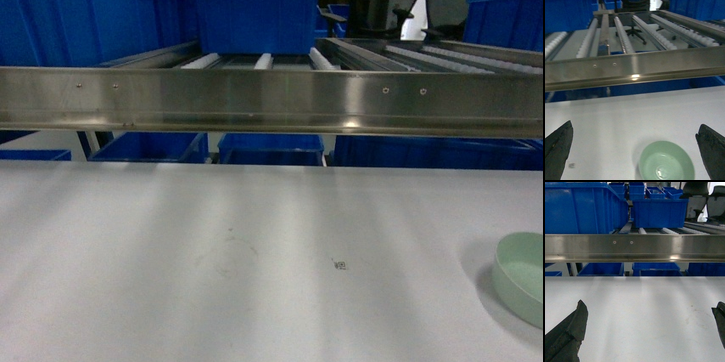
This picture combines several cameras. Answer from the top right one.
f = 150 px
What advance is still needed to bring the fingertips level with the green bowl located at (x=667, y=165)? 6.1 inches.
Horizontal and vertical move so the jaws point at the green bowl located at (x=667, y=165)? Right: 3.9 inches and down: 10.6 inches.
